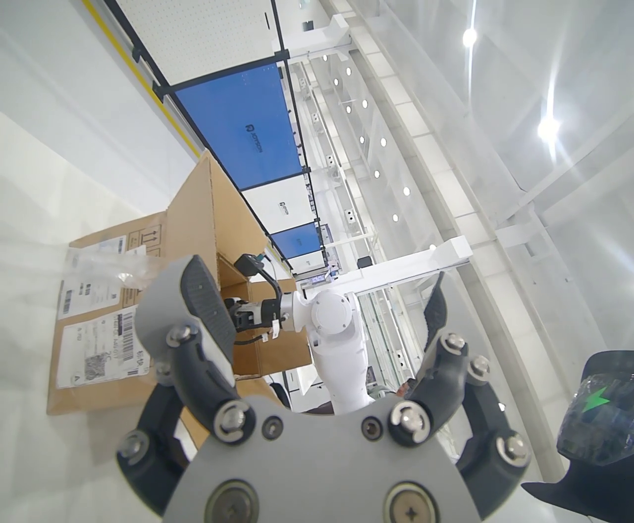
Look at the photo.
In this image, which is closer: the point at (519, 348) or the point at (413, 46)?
The point at (519, 348)
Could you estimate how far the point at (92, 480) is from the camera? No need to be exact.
About 0.3 meters
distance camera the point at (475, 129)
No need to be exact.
About 4.5 meters
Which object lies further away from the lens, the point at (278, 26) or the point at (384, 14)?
The point at (384, 14)
